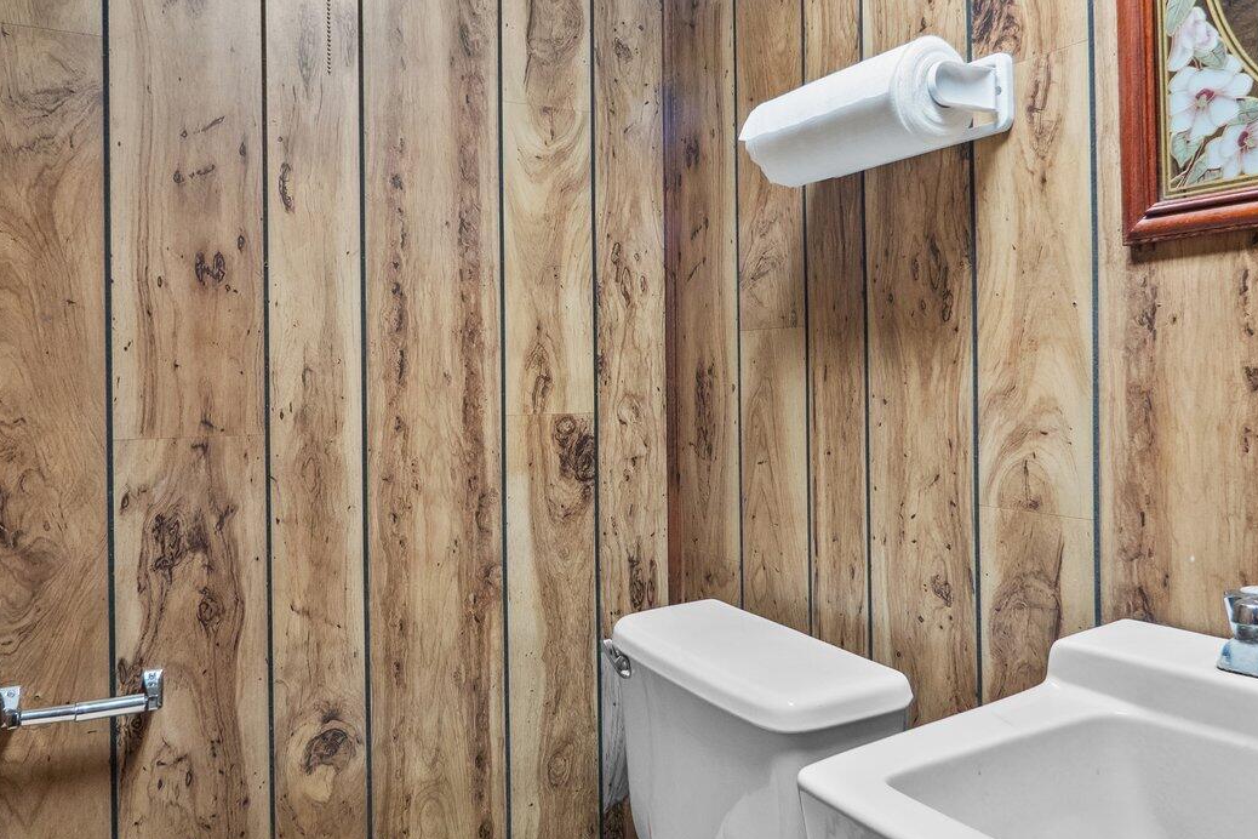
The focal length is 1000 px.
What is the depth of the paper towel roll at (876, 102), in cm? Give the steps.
Edge pixels: (739, 140), (1014, 67)
Actual span: about 34.7 cm
Span in pixels = sqrt((1014 - 739)^2 + (140 - 67)^2) = 285 px
Depth = focal length * actual span / span in pixels = 1000 * 34.7 / 285 = 121.8 cm
